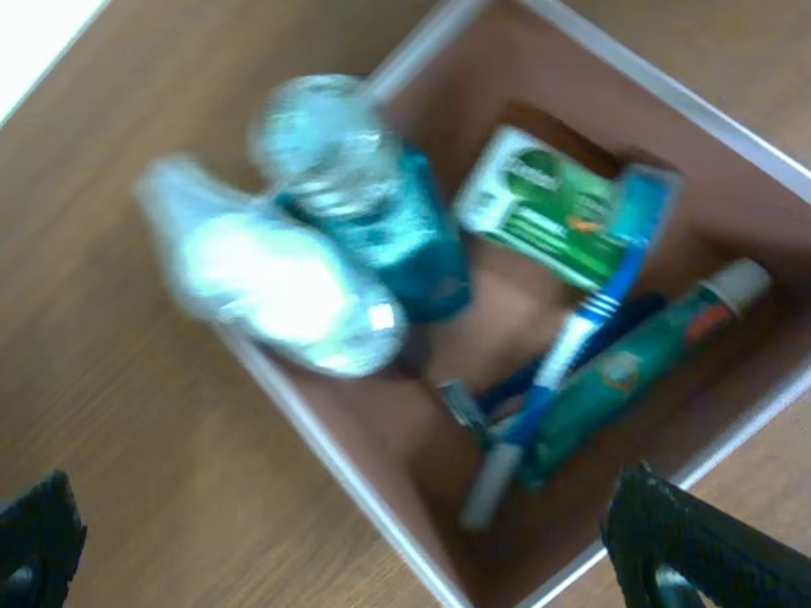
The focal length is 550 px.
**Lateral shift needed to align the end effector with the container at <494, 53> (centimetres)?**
right 7.4 centimetres

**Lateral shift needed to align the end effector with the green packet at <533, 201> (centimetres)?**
right 9.1 centimetres

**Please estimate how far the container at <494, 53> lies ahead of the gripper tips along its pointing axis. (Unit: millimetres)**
233 millimetres

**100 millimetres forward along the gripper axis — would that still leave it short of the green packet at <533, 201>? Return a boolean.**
true

